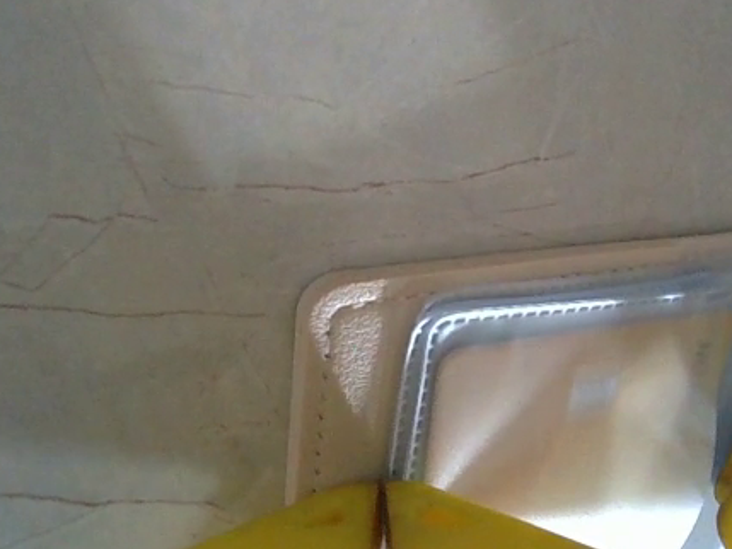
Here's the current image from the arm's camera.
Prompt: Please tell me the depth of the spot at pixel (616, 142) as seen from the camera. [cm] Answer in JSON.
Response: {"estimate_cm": 8.9}

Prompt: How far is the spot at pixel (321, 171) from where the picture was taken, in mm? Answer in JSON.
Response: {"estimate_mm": 72}

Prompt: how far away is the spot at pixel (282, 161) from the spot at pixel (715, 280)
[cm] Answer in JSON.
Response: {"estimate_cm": 7.7}

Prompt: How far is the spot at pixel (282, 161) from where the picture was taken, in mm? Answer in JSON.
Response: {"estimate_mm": 70}

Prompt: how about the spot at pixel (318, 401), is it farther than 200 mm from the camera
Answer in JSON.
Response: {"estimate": false}

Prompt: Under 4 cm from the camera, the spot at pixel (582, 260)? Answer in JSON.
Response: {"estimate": false}

